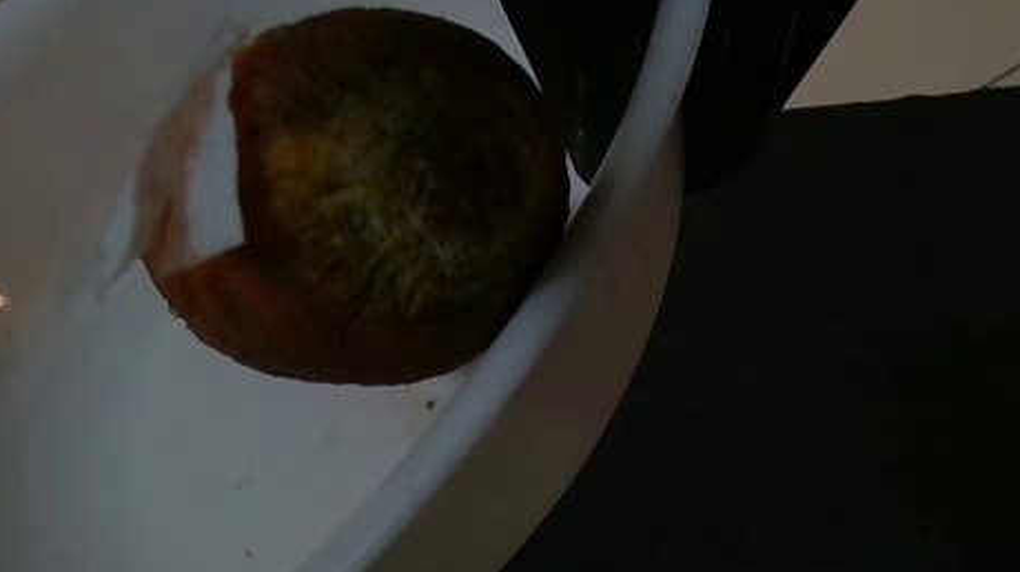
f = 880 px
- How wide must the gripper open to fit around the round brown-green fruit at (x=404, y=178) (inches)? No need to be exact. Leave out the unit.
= 1
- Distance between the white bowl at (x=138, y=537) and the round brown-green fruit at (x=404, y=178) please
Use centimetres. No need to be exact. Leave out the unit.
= 10
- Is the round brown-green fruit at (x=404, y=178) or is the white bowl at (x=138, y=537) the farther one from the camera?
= white bowl
